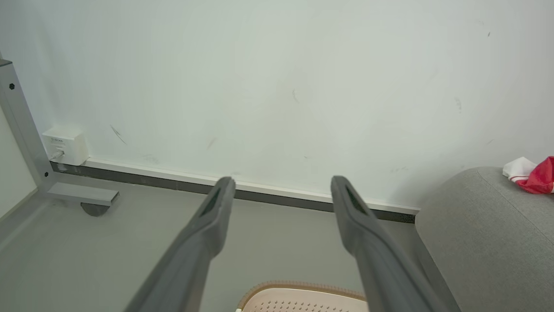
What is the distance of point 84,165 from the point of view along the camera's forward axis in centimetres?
70.8

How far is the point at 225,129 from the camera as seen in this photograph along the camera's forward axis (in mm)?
667

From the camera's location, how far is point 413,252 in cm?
70.6

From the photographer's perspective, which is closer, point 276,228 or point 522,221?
point 522,221

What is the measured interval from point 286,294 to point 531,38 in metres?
0.792

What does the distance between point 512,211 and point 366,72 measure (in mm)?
422

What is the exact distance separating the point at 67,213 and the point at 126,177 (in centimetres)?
17.6

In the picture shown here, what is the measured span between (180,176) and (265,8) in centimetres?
52.2

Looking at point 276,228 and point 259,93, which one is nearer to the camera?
point 259,93

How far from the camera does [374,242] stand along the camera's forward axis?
0.237ft

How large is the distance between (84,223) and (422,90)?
947mm

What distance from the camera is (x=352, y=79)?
0.592 m

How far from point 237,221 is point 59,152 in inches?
21.40

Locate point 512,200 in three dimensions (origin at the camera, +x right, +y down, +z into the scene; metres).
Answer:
(0.478, 0.089, 0.462)

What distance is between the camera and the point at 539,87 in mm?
591

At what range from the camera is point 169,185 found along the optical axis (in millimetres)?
763

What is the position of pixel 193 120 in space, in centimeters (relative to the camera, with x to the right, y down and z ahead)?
(-22.9, -9.7, 65.4)

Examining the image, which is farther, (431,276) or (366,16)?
(431,276)

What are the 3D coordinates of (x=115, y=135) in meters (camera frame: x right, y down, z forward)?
(-0.467, -0.059, 0.681)

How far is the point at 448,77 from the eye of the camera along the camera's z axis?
1.922ft

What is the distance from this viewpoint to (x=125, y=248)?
1.889 feet
